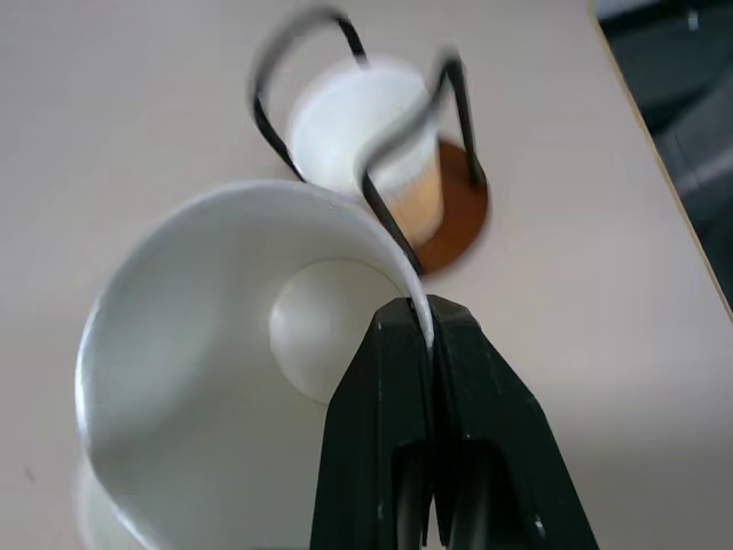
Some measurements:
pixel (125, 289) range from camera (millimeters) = 87
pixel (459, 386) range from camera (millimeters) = 64
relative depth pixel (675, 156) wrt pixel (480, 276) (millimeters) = 249
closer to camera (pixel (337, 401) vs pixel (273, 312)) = pixel (337, 401)
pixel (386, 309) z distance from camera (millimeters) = 81
